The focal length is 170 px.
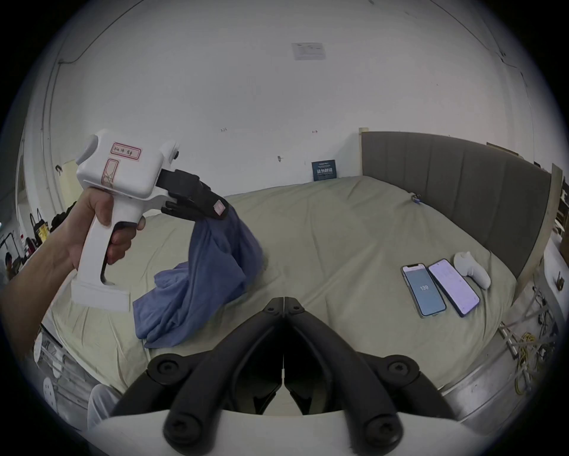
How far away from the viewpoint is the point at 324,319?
280 millimetres

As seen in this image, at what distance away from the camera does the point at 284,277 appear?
0.389m

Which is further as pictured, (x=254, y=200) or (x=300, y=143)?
(x=300, y=143)

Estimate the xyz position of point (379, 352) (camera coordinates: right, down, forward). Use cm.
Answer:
(15.7, 20.7, 20.0)

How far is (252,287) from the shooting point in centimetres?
37.4

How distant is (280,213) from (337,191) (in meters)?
0.330

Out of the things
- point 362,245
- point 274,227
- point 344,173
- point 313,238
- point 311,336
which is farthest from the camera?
point 344,173

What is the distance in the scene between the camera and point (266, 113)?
95.0 centimetres

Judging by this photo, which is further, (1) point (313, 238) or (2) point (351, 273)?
(1) point (313, 238)

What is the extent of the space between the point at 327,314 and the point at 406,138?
2.546ft

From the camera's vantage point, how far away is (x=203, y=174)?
1106mm

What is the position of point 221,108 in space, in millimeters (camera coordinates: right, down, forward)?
(-426, -807, 903)

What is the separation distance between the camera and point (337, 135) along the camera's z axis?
3.419 ft

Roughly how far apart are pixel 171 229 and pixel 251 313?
0.726 meters

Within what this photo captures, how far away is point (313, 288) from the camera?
349mm

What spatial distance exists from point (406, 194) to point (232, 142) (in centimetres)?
107.5

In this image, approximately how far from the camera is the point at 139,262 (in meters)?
0.527

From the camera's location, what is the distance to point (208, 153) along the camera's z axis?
3.410ft

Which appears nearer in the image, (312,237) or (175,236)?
(312,237)

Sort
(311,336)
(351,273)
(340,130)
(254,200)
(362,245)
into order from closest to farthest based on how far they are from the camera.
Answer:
(311,336) → (351,273) → (362,245) → (254,200) → (340,130)

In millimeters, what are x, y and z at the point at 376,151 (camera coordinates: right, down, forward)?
(536, -450, 828)

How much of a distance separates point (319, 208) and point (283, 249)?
27.7cm

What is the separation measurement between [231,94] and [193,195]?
110.8 centimetres
